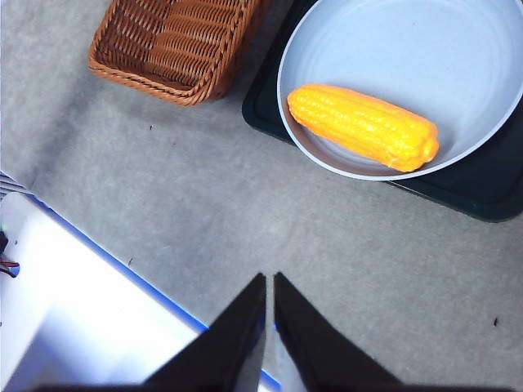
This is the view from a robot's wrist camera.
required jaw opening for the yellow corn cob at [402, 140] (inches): 1.7
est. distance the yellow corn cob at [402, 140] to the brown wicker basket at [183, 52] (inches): 11.4
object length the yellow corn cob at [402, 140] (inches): 5.1
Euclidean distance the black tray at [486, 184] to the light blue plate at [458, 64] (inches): 4.1
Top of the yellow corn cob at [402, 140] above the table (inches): 2.0
